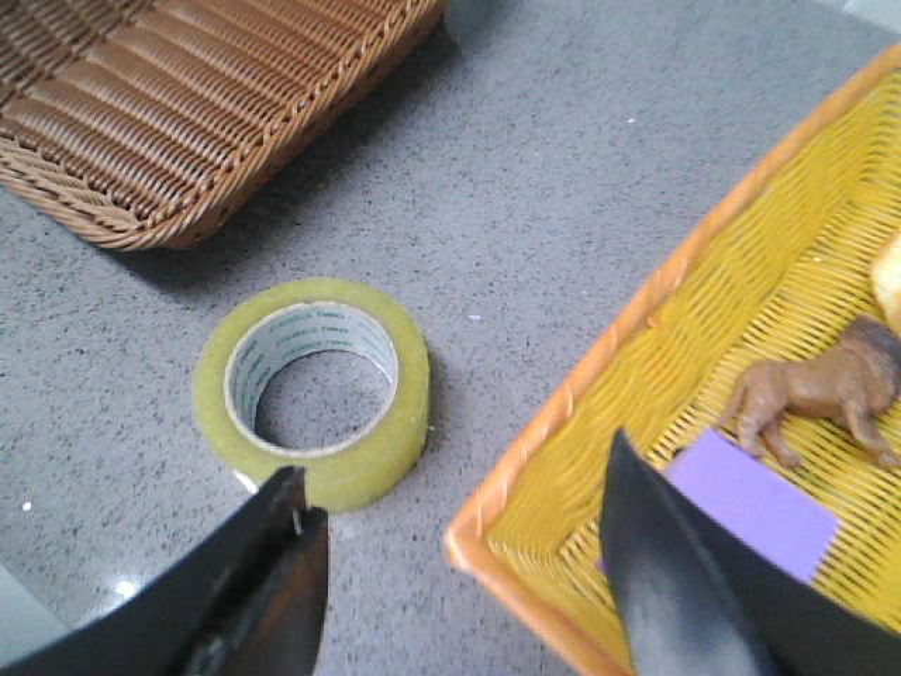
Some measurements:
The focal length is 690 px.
Question: Picture this frame reflected across its horizontal center line. On which side of the purple block at column 775, row 517, left or right, does the yellow tape roll land?
Answer: left

Question: If the picture were mirrored top-to-bottom, would the purple block at column 775, row 517 then sit nearer the bottom edge than the yellow tape roll?
Answer: no

Question: With y measured upward from the image's bottom edge, which of the purple block at column 775, row 517 or the yellow tape roll comes first when sorting by y descending?
Answer: the yellow tape roll

Question: To push the yellow tape roll closer to the purple block at column 775, row 517, which way in the camera image should the gripper shove it, right or left?
Answer: right

